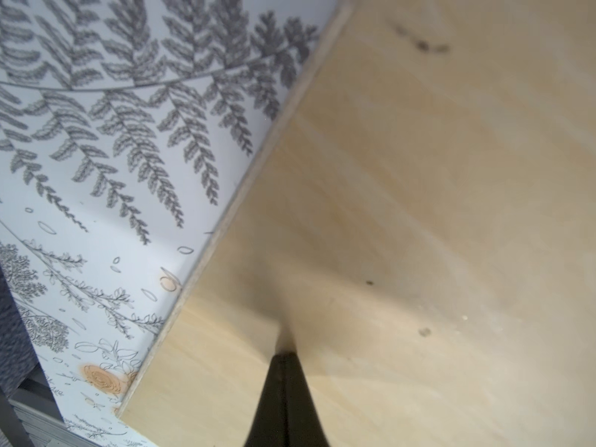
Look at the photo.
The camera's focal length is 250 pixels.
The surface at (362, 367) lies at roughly 10.2 centimetres from the camera.
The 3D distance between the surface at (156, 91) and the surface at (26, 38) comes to 4.1 centimetres.
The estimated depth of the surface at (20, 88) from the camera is 7.4 centimetres.
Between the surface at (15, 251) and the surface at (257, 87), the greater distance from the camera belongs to the surface at (15, 251).
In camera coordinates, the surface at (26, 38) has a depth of 6.7 centimetres.
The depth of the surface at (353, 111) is 6.2 centimetres.
